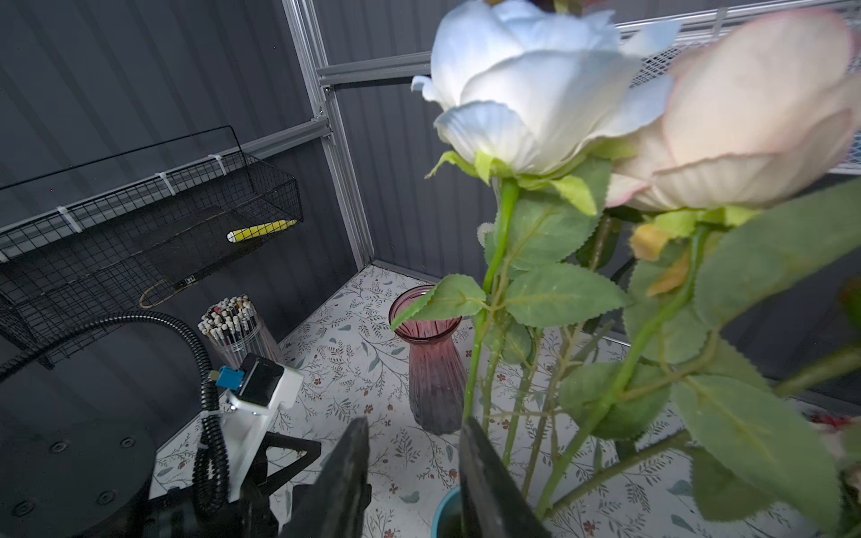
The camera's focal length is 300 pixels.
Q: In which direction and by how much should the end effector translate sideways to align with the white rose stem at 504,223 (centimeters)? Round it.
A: right: 4cm
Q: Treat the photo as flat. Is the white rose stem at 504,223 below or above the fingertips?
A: above
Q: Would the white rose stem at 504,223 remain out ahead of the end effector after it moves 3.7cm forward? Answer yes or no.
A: yes
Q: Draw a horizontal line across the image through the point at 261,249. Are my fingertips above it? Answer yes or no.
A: no
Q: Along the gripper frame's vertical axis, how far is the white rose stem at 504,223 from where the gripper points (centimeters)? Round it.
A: up: 4cm
